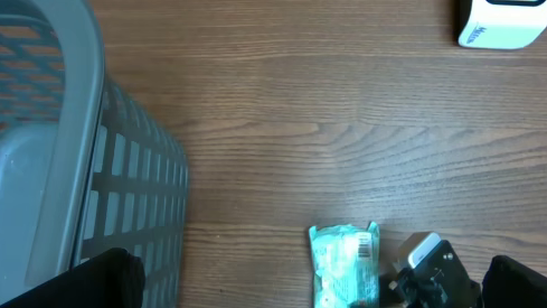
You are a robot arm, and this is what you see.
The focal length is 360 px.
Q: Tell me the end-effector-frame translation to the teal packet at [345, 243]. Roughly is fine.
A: The fingertips will meet the teal packet at [345, 243] after a gripper-frame move of 4 cm to the right, 20 cm down and 24 cm forward.
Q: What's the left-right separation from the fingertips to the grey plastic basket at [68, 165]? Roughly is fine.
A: Roughly 10 cm to the left for the grey plastic basket.
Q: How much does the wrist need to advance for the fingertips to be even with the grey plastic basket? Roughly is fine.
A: Roughly 6 cm.
